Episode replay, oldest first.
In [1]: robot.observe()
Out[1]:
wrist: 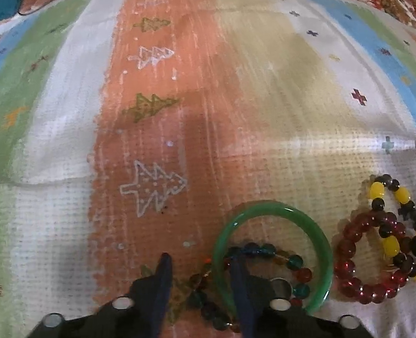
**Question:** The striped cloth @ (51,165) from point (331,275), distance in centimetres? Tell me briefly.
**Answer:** About 20.0 centimeters apart.

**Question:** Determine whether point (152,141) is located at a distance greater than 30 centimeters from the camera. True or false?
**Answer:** False

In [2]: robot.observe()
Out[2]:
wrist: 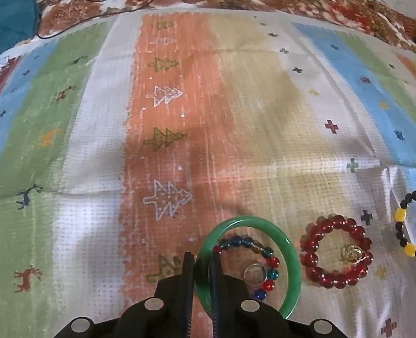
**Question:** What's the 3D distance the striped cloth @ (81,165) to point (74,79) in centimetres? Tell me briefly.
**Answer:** Close to 16.5 centimeters.

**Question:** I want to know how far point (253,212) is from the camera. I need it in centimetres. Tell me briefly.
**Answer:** The depth is 19.5 centimeters.

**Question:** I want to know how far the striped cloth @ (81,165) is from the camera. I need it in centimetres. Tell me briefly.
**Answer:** 20.9 centimeters.

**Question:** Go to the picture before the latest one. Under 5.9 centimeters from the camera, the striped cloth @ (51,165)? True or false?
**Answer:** False

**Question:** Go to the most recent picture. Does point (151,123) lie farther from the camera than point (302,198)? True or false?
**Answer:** True

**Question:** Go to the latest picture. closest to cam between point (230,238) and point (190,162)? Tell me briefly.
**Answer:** It's point (230,238).

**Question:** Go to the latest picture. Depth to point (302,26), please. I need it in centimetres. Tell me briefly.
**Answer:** It's about 42.8 centimeters away.

